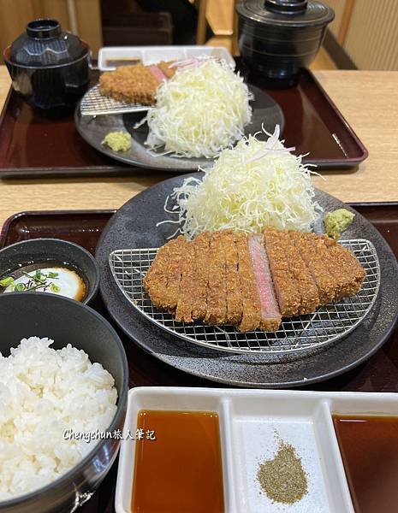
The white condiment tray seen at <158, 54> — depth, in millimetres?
966mm
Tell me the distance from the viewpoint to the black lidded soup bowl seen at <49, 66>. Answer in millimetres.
789mm
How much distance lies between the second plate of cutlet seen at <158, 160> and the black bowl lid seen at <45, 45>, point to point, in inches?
7.4in
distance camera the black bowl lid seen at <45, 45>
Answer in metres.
0.792m
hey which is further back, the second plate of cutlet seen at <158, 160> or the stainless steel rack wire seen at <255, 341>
the second plate of cutlet
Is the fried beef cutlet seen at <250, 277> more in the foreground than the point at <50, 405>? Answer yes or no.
no
